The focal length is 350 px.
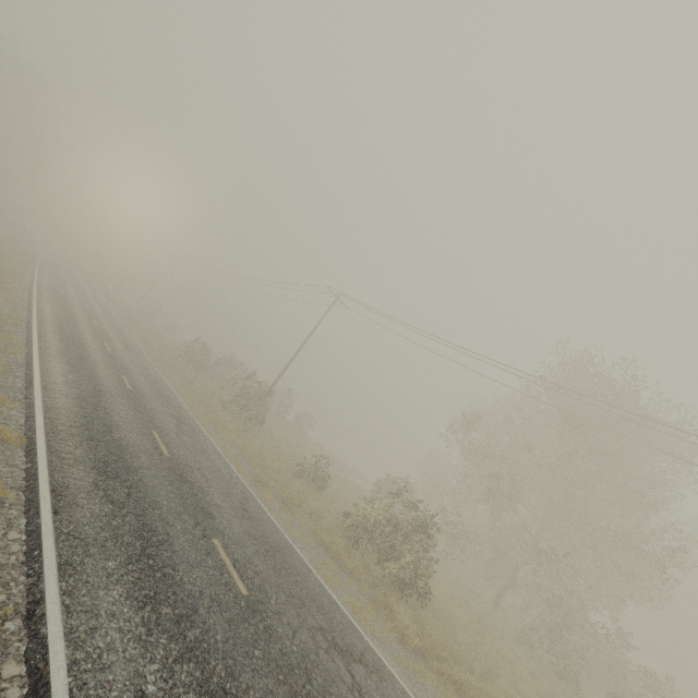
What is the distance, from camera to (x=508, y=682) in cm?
1252

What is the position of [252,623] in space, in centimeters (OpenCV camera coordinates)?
(-189, 537, 683)

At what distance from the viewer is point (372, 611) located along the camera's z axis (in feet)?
35.0

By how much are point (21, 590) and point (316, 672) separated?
17.1 ft

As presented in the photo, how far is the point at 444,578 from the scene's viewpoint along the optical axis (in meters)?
19.3

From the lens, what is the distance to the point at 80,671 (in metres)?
4.38

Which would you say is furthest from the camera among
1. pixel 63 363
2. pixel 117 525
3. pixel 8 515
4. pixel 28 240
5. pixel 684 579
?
pixel 28 240

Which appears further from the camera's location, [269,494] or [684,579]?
[684,579]

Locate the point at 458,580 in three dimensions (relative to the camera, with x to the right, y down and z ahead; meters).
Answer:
(6.35, 13.42, 20.20)

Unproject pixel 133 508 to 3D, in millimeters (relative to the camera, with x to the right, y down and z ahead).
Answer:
(-4889, 3627, 7922)

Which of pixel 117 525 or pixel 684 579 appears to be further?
pixel 684 579

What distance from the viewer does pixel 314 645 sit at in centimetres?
739

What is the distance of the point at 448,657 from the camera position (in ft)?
34.0

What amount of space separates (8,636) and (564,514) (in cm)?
2412

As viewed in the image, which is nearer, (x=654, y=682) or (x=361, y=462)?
(x=654, y=682)

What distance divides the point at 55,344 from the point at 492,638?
2287 centimetres

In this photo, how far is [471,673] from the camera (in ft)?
35.6

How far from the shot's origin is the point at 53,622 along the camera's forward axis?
15.5ft

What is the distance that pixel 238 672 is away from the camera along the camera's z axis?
5.63m

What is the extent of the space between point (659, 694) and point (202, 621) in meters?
20.1

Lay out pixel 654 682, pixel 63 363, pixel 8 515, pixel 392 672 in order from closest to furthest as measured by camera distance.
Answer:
pixel 8 515 < pixel 392 672 < pixel 63 363 < pixel 654 682

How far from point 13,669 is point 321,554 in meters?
9.79
